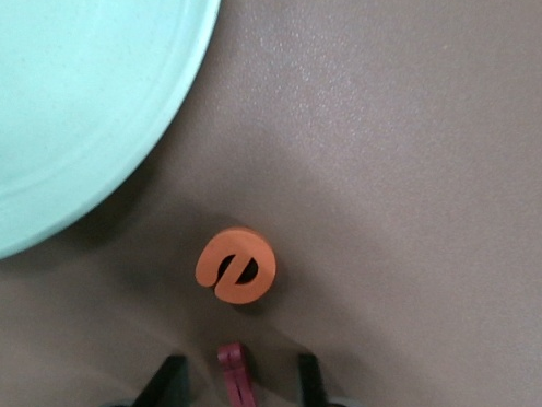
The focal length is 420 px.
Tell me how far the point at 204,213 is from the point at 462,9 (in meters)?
0.107

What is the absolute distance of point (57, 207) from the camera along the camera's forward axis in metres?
0.118

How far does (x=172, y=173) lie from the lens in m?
0.141

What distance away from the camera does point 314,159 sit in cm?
14.3

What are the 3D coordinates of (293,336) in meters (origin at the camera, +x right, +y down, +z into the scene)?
(0.008, 0.047, 0.150)

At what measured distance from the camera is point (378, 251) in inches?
5.78

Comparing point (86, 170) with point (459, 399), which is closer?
point (86, 170)

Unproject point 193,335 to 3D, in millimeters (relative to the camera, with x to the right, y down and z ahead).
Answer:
(-27, 47, 148)

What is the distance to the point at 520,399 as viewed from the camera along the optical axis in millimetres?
155

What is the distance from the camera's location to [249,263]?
14.1 centimetres

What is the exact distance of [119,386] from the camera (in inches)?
5.89

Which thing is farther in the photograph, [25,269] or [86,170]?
[25,269]

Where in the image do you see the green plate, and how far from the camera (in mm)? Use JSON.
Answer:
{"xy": [33, 92], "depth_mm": 133}

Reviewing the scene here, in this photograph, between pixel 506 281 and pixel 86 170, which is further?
pixel 506 281

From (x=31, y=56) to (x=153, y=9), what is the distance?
42 mm

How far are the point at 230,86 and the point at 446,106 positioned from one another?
0.236 feet

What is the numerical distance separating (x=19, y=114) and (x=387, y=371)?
153 millimetres

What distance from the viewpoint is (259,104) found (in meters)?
0.140
